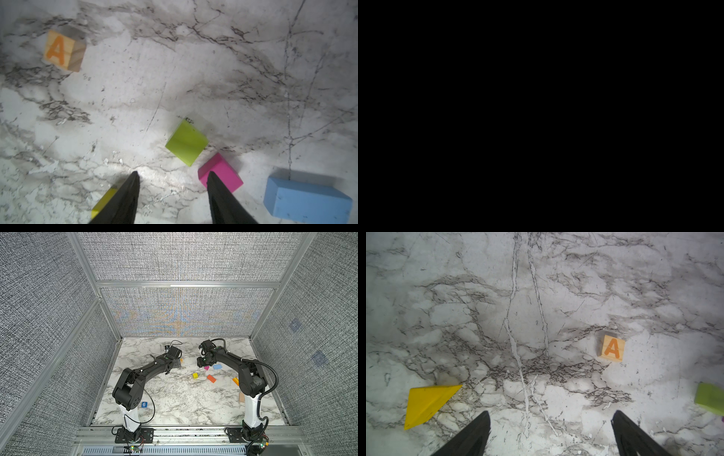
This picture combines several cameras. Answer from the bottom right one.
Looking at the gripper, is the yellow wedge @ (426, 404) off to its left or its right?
left
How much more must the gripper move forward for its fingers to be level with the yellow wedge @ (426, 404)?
3.8 centimeters
